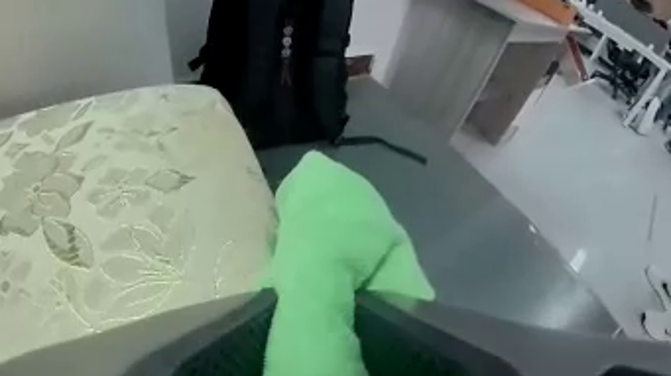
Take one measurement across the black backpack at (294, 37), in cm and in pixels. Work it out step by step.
Actual span ≈ 29.3 cm
Opposite edges: (208, 31), (347, 41)
Span in pixels = √((347 - 208)² + (41 - 31)²) = 139 px
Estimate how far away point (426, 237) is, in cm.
63.9
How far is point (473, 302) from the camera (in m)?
0.535
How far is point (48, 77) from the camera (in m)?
0.267
